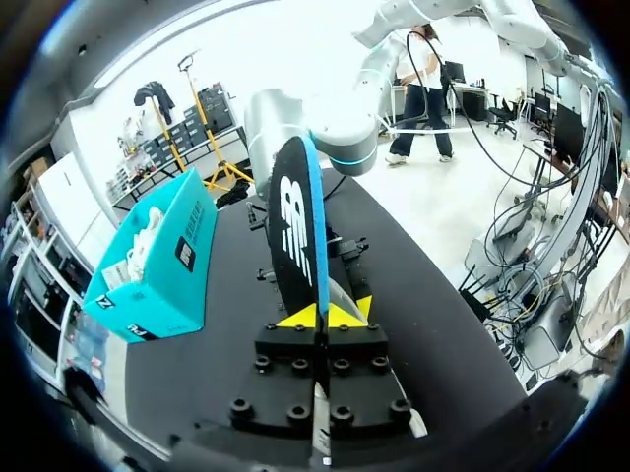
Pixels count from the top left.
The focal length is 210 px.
Depth comparison between pixel (239, 190) and pixel (448, 166): which is farther?
Pixel (239, 190).
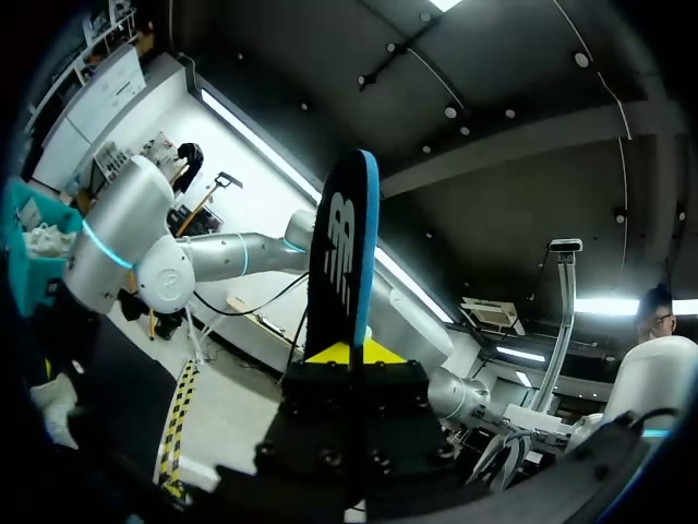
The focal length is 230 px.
Depth comparison between pixel (527, 278) and pixel (172, 219): which is farther?
Pixel (527, 278).
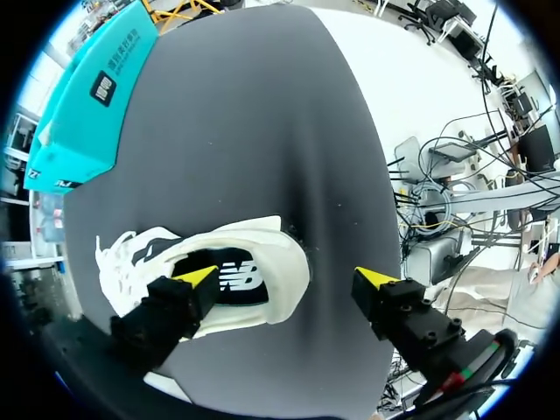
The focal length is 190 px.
Depth comparison between pixel (137, 220) and pixel (438, 187): which is farther?
Pixel (438, 187).
